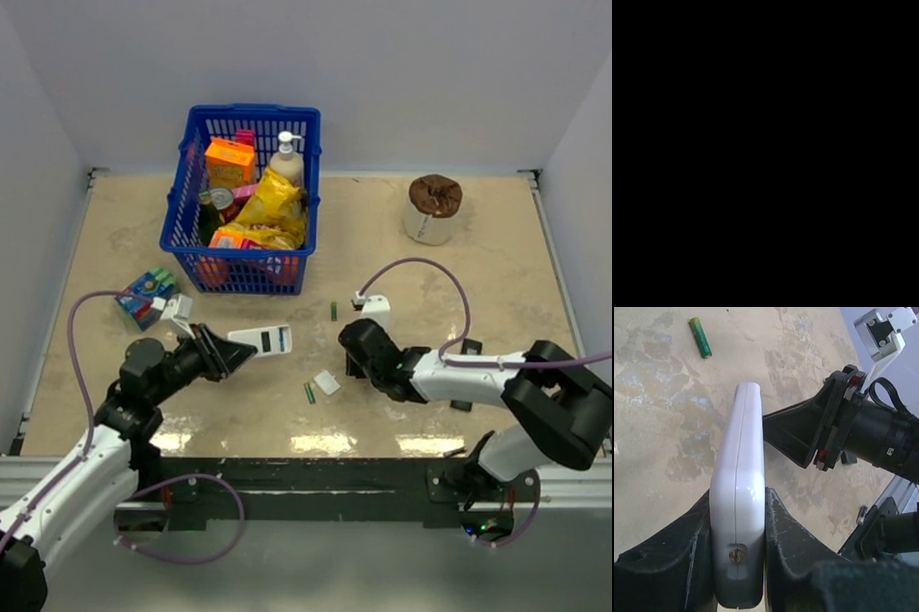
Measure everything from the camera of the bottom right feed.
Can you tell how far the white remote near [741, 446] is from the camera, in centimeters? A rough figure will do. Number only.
11
